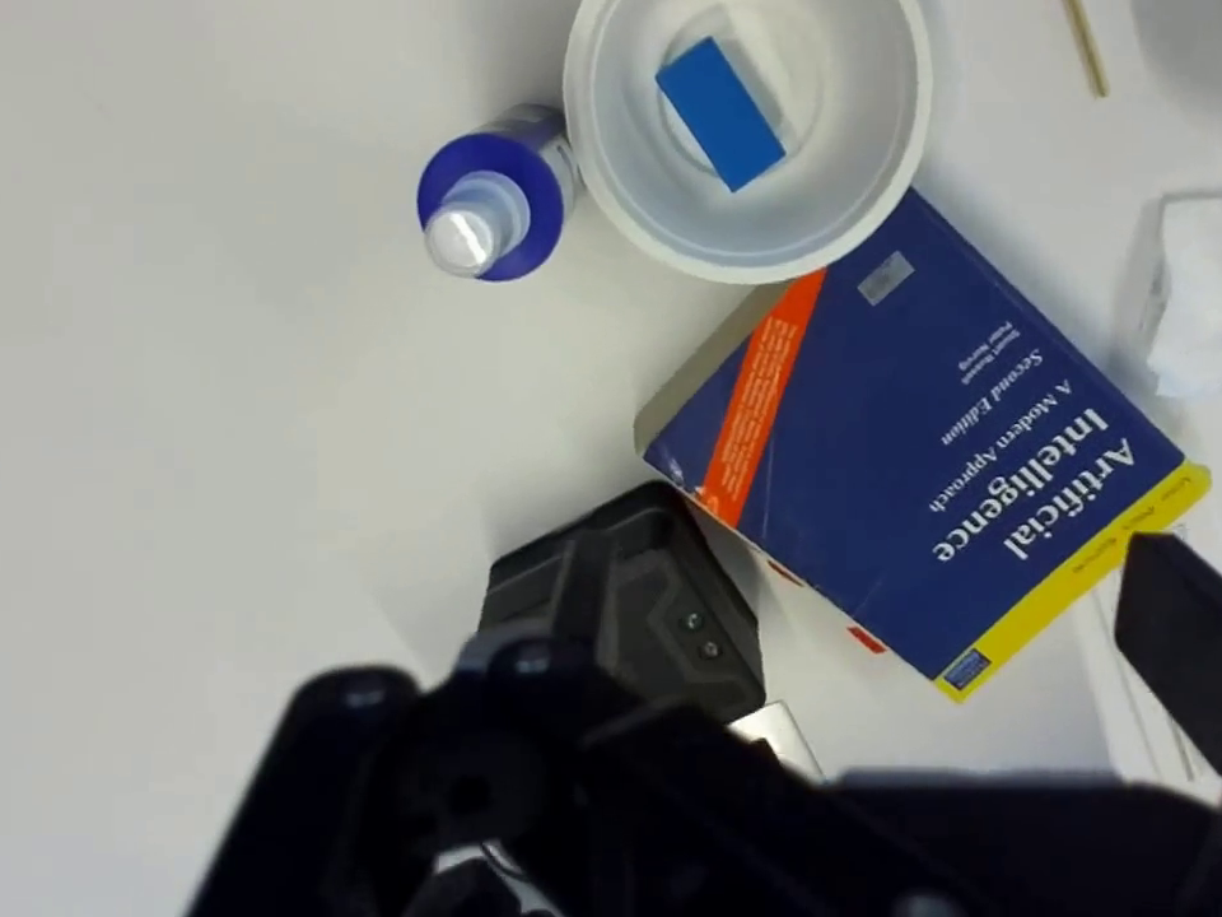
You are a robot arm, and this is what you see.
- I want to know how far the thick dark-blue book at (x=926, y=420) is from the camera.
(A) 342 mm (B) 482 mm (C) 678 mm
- (B)
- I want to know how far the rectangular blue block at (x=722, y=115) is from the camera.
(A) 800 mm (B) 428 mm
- (B)
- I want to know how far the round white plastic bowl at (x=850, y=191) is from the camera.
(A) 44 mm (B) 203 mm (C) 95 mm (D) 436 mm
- (D)
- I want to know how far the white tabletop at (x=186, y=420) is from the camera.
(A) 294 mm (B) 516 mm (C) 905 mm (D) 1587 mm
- (B)
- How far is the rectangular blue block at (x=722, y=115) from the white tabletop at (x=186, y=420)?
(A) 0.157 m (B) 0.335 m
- (B)
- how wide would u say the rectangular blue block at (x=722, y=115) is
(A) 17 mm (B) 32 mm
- (B)
